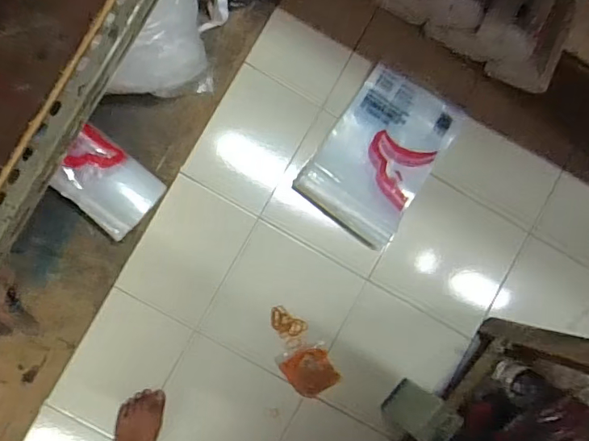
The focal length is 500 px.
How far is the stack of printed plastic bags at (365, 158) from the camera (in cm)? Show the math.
Edges: (427, 90), (334, 221)
Physical span ~ 38.4 cm
Span in pixels = sqrt((427 - 334)**2 + (221 - 90)**2) = 161 px
Depth = focal length * physical span / span in pixels = 500 * 38.4 / 161 = 119.3 cm
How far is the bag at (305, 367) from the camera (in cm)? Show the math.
Edges: (294, 348), (320, 394)
Physical span ~ 12.4 cm
Span in pixels = sqrt((320 - 294)**2 + (394 - 348)**2) = 53 px
Depth = focal length * physical span / span in pixels = 500 * 12.4 / 53 = 117.0 cm
